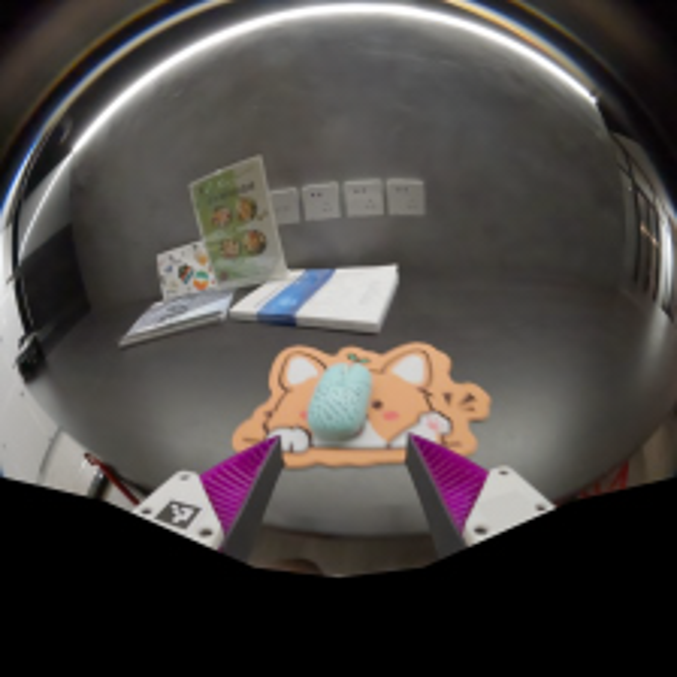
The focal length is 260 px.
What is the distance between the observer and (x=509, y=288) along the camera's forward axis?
0.521 m

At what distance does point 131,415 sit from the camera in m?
0.287

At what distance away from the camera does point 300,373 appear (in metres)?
0.343

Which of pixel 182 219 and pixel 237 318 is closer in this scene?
pixel 237 318

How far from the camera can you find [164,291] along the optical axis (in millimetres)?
673

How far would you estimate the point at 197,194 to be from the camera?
20.47 inches

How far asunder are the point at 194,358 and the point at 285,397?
0.211m

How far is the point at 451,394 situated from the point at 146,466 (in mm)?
371

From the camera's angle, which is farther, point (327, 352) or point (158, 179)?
point (158, 179)

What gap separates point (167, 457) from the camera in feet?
0.757

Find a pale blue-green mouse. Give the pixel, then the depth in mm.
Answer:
[343,397], 253 mm

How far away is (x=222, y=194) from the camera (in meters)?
0.519

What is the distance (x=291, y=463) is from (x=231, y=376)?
0.181m

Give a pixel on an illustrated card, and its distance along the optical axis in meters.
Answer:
[234,219], 0.552 meters

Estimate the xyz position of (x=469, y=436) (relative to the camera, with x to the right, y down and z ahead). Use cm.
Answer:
(13.0, 9.8, 22.6)

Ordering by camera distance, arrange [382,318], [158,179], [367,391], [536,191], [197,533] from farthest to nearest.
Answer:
[158,179] → [536,191] → [382,318] → [367,391] → [197,533]

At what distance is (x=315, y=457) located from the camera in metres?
0.231

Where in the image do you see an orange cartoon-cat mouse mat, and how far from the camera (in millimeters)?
(433,394), 286 millimeters

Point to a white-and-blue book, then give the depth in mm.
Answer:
[321, 297], 490 mm

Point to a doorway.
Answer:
(52, 288)

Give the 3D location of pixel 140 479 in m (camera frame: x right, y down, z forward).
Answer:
(-0.227, 0.162, 0.199)

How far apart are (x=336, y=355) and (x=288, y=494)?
207mm

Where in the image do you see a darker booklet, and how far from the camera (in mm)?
(176, 315), 544 mm
